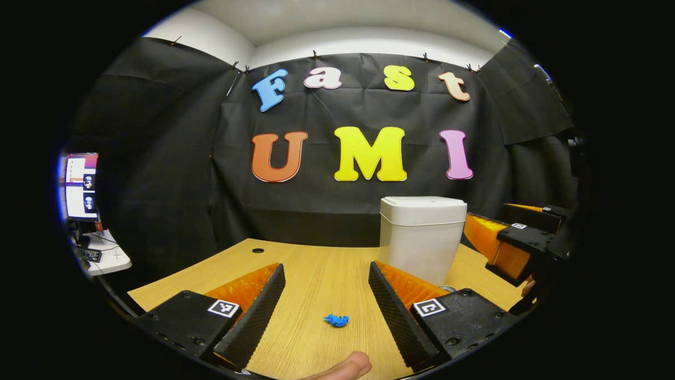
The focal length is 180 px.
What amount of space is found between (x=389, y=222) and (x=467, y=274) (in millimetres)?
398

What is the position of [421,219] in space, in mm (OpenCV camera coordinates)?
(165, 64, 315)

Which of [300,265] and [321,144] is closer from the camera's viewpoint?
[300,265]

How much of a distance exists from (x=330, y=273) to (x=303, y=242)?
32.1cm

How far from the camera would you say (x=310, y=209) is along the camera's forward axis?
0.777 m

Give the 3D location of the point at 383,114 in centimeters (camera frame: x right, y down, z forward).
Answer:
(23.9, -43.9, 81.1)

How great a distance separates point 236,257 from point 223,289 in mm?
583

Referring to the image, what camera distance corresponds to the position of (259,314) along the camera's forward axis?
0.071 m

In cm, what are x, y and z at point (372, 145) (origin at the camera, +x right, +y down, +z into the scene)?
(16.9, -24.0, 80.4)

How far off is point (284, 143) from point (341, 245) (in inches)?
24.12

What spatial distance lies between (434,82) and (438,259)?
3.634ft

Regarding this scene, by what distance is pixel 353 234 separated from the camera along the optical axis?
77.1cm

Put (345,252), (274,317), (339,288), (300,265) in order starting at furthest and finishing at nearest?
(345,252), (300,265), (339,288), (274,317)

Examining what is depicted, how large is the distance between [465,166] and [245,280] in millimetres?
980

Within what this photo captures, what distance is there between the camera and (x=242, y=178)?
78.3cm

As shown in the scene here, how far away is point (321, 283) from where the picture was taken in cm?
43.5

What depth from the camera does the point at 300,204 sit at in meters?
0.781

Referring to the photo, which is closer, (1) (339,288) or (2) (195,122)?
(1) (339,288)

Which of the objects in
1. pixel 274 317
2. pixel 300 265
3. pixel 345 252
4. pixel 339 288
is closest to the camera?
pixel 274 317

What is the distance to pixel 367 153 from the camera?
0.804m

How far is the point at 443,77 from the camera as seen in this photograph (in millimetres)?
744

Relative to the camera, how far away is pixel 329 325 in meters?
0.256
